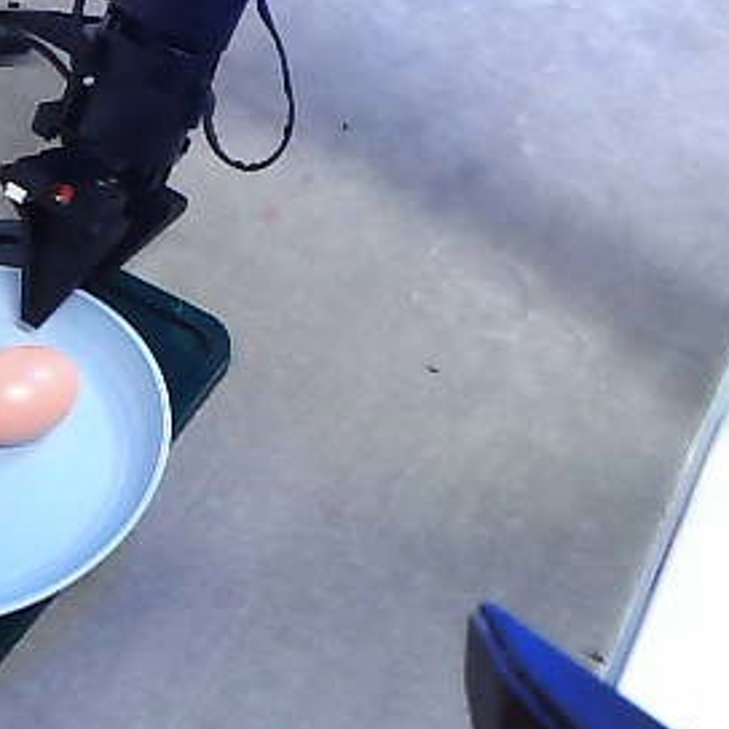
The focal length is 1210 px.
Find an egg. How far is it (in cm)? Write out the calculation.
Pixel: (14, 392)
Edge pixels: (16, 347), (16, 443)
Size in pixels = 443 - 347 = 96 px
Physical size: about 4.7 cm
Depth = focal length * physical size / size in pixels = 1210 * 4.7 / 96 = 59.2 cm
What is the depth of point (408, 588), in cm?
55.1
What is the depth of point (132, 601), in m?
0.541
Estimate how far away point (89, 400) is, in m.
0.599
